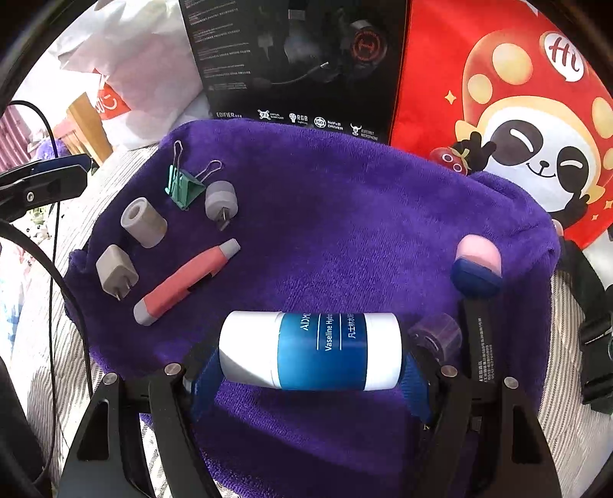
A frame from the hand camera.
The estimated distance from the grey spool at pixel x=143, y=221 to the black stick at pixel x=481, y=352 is 233 mm.
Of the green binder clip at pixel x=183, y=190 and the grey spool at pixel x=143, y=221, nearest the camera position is the grey spool.
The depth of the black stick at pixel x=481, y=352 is 97 mm.
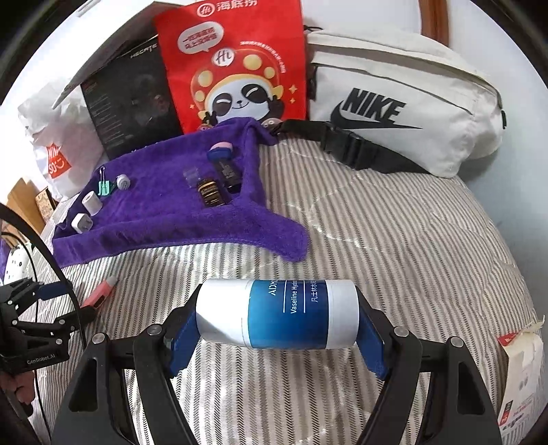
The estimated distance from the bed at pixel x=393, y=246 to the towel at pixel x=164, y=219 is 215 mm.
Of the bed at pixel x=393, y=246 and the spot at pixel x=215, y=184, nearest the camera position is the bed at pixel x=393, y=246.
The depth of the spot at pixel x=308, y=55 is 246 mm.
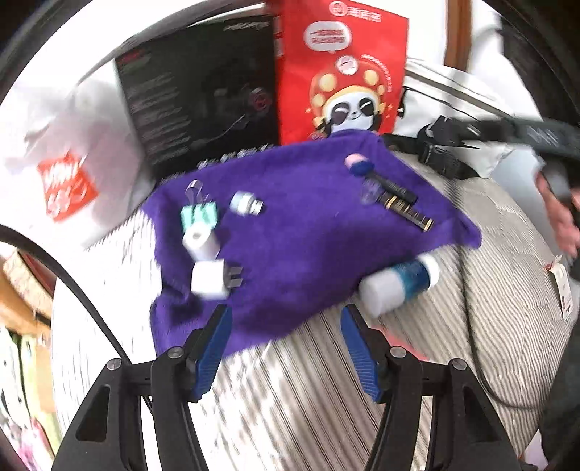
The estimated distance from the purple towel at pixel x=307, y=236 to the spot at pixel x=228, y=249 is 86 mm.
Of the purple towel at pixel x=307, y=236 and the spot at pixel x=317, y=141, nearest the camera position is the purple towel at pixel x=307, y=236.
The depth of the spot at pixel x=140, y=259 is 235 mm.
